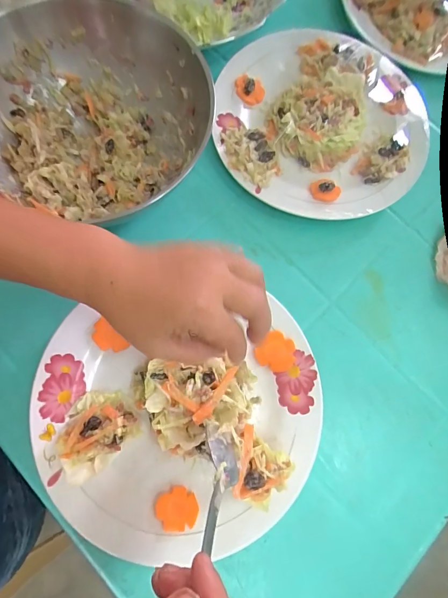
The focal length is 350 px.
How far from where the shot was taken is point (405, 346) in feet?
1.198

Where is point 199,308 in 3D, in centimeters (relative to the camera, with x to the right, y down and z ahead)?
(-1.5, 0.6, 20.6)

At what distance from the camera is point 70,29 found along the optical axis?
1.132 feet

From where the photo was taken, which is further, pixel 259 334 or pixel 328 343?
pixel 328 343

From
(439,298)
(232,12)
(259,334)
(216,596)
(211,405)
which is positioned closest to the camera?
(216,596)

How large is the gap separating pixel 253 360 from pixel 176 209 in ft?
0.585

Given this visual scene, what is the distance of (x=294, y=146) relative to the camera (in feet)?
1.294

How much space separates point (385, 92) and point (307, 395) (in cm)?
37.7

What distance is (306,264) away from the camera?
0.385m

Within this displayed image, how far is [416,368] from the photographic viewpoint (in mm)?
361

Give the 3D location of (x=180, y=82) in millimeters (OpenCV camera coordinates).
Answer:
(-45, -222, 356)

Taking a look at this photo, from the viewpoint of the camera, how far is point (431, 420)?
0.350m

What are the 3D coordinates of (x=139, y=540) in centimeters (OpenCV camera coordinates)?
(-7.0, 19.9, 28.6)

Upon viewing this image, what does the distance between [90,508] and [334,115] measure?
0.459 meters

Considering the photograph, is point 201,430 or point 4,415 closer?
point 201,430

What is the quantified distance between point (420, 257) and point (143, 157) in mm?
336

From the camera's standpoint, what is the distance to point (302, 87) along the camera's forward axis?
1.297 feet

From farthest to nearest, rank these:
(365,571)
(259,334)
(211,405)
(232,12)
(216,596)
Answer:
(232,12) → (365,571) → (211,405) → (259,334) → (216,596)

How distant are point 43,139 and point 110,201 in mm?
90

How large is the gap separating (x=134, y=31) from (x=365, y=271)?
35.4 cm

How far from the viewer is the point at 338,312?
373 millimetres

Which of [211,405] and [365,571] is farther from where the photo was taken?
[365,571]

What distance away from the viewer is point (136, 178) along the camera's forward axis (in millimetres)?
372
